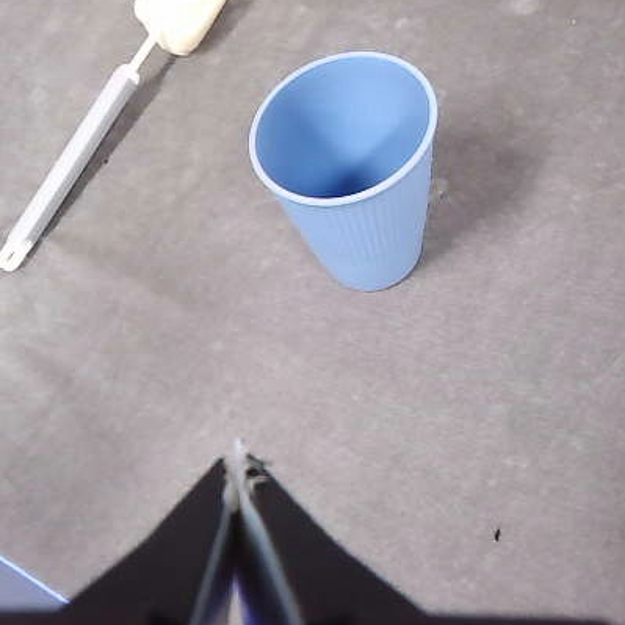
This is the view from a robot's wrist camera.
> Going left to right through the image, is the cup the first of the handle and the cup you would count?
No.
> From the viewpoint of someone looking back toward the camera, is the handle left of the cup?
No.
